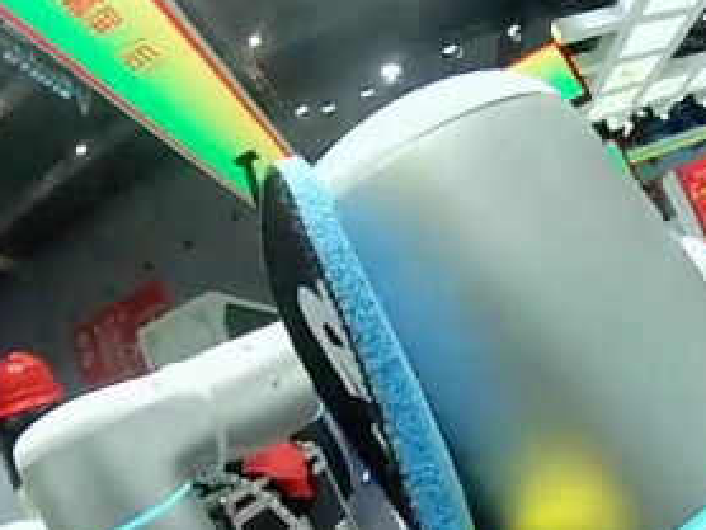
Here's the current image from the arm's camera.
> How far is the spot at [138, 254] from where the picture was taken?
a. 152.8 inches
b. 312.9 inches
b
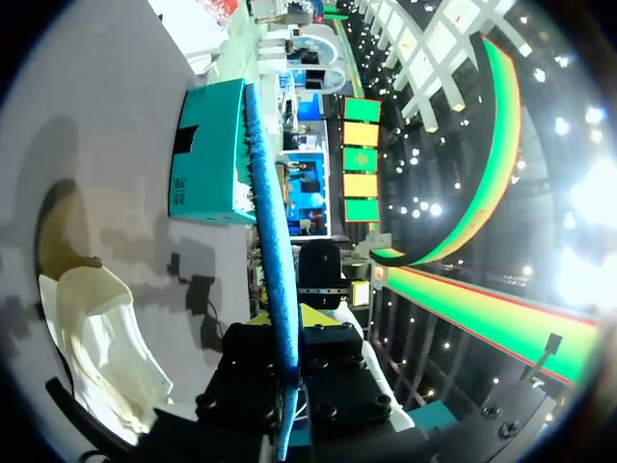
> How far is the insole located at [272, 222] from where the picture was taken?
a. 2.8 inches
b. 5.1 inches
a
